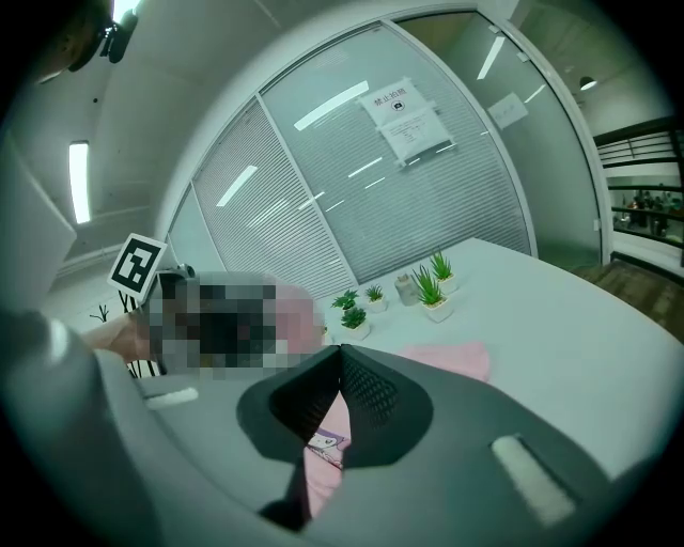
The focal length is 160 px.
| the surface at (345, 251) behind the surface at (355, 313) (depth) | 550 millimeters |
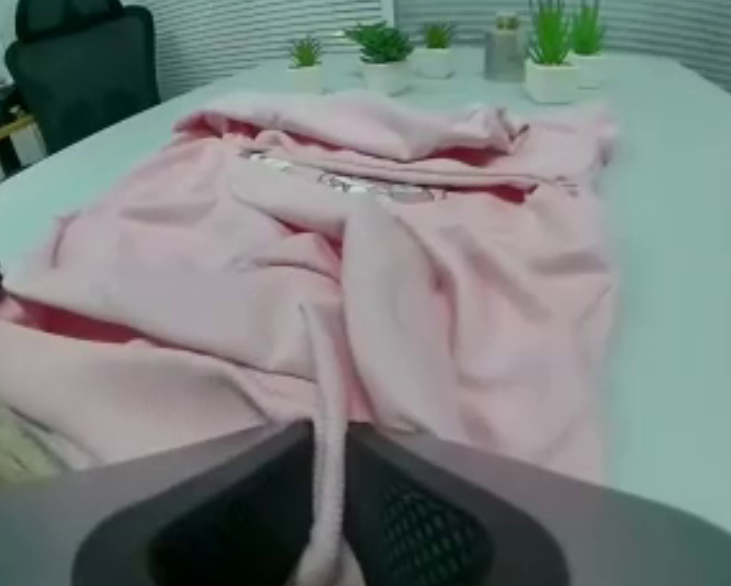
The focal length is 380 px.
| the surface at (497, 305) behind the surface at (550, 495) (depth) | 82 millimeters |
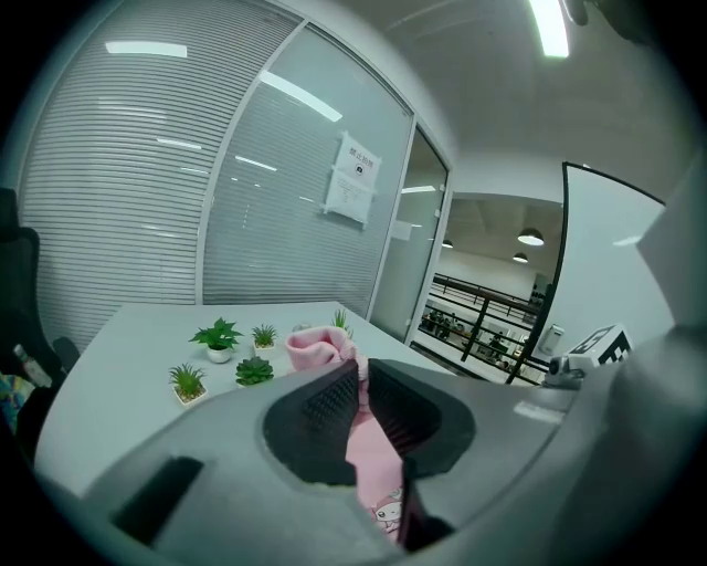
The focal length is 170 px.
| the surface at (415, 303) behind the surface at (354, 124) (depth) | 1278 millimeters |
